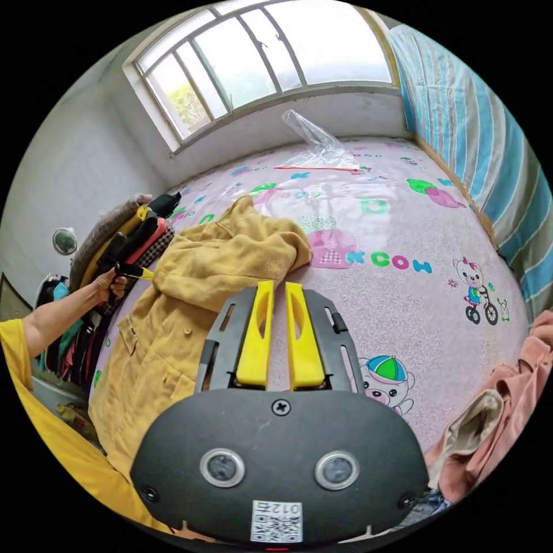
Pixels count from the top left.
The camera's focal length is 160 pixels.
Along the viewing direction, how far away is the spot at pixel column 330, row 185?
0.594 m.
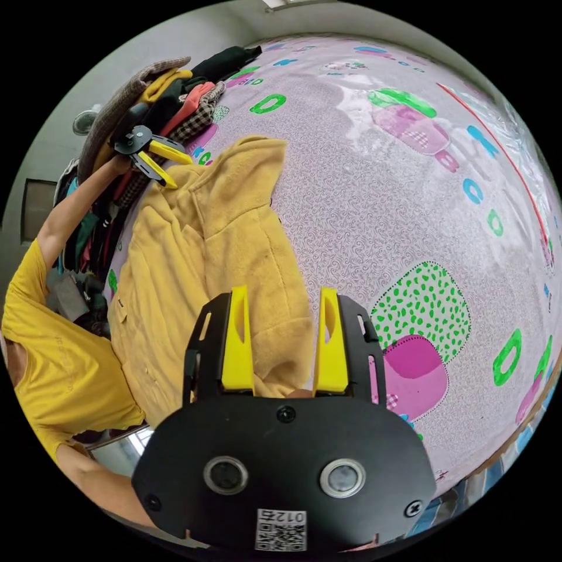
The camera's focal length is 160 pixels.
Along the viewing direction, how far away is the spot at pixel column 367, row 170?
0.194 m.
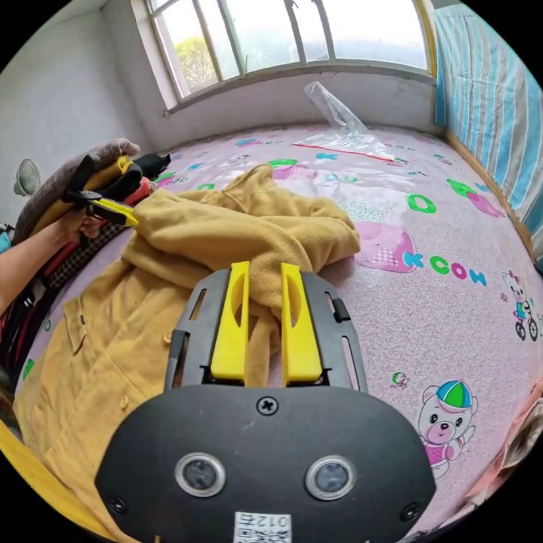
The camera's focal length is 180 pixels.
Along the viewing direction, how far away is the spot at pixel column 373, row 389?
0.227 m.
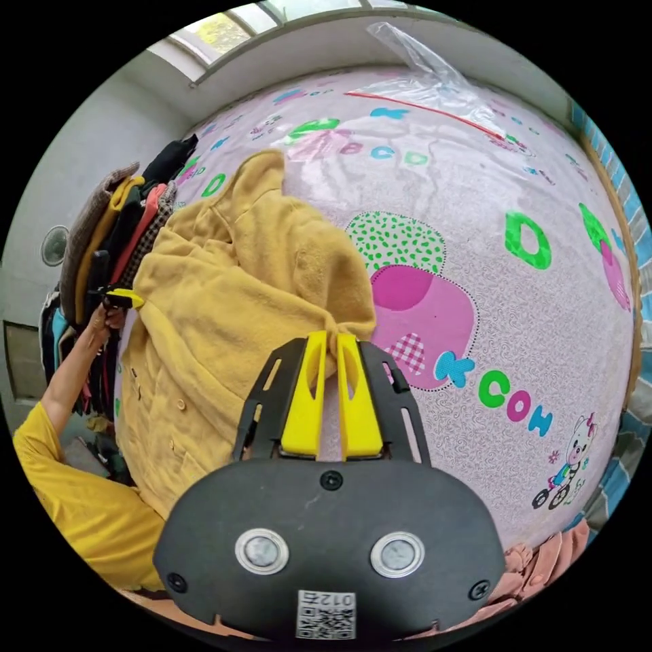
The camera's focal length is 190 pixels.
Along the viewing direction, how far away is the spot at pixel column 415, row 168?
0.237 m.
